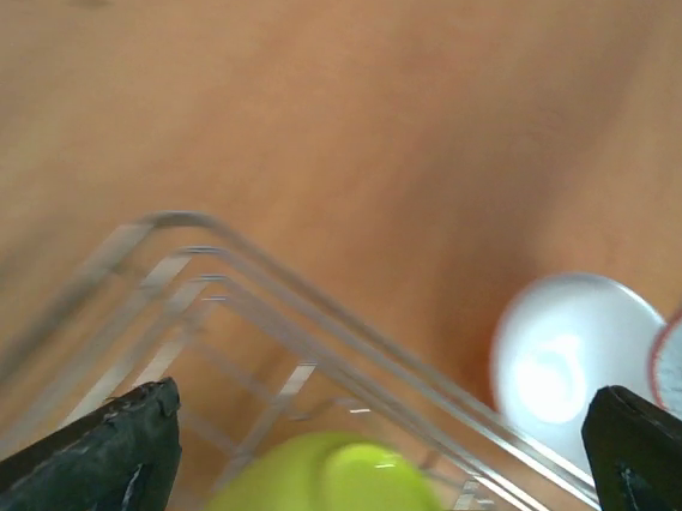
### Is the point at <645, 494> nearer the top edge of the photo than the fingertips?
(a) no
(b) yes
a

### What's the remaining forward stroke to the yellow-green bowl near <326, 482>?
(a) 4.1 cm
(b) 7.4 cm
a

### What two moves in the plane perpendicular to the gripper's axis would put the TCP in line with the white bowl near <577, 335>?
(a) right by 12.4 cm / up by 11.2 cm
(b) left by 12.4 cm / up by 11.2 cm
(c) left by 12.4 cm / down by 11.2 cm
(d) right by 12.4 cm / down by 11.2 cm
d

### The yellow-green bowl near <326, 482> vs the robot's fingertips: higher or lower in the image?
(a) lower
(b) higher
a

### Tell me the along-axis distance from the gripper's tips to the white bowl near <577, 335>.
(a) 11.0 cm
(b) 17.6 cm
b

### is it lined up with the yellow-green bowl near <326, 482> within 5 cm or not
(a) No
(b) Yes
a

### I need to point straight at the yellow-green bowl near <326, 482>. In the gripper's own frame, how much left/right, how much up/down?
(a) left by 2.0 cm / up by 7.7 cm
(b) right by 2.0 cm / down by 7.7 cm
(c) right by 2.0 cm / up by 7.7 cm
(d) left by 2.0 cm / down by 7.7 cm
d

